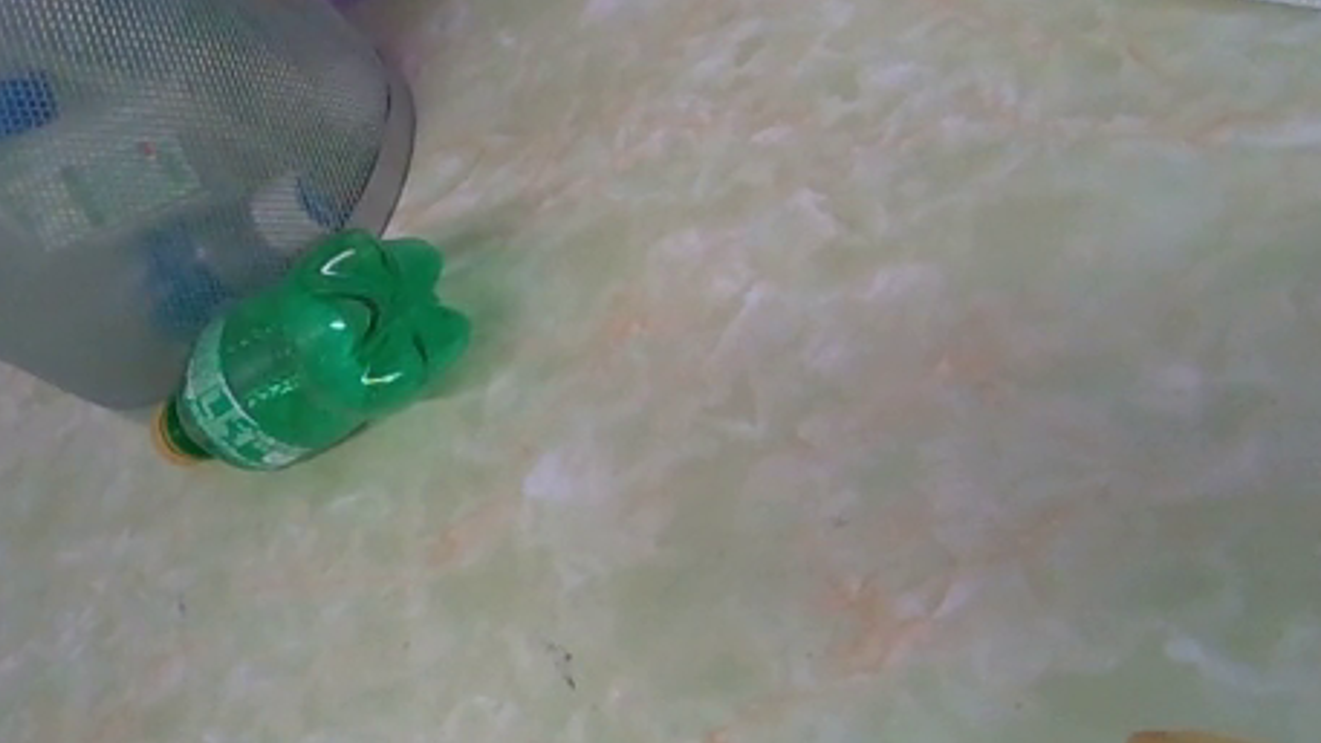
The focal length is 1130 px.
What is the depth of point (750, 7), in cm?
41.0
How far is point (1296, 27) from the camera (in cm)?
27.8
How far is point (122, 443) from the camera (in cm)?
52.9
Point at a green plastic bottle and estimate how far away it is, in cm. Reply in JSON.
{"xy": [313, 359], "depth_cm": 37.2}
